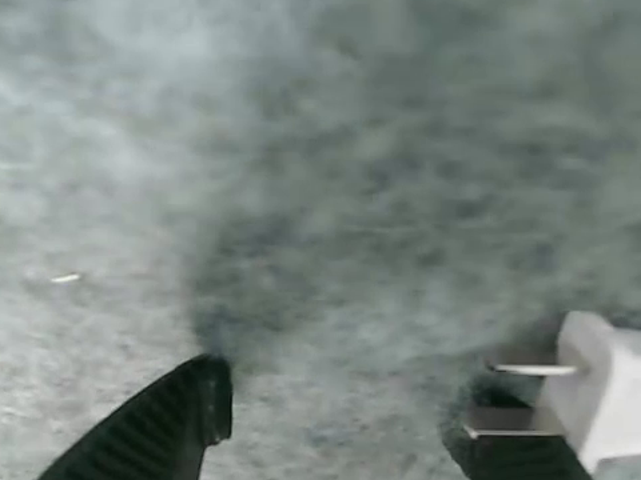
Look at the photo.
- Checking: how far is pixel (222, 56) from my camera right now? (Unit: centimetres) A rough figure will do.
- 9 cm
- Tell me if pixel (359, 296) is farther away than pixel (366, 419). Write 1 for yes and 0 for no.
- 0
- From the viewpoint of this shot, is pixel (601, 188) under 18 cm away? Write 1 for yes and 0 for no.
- 1
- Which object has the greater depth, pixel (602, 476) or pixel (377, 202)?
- Pixel (602, 476)
